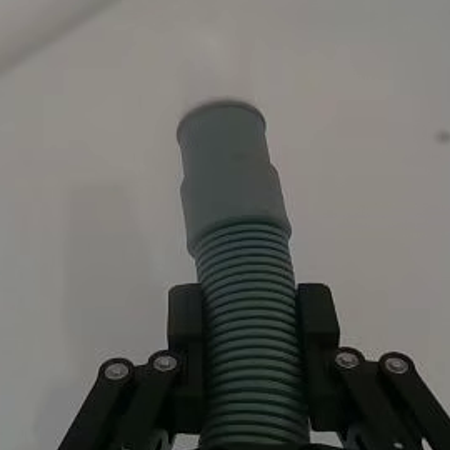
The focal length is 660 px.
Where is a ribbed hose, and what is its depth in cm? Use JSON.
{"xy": [255, 404], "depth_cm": 14.5}
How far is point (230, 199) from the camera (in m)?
0.17
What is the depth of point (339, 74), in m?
0.30
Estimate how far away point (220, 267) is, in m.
0.16
